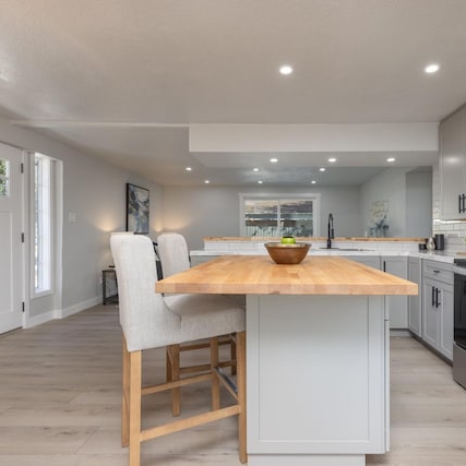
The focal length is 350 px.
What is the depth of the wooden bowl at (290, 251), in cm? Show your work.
Opposite edges: (264, 245), (310, 246)
Real span ≈ 24.7 cm
Apparent span = √((310 − 264)² + (246 − 245)²) = 46 px
Distance = focal length × real span / apparent span = 350 × 24.7 / 46 = 187.9 cm
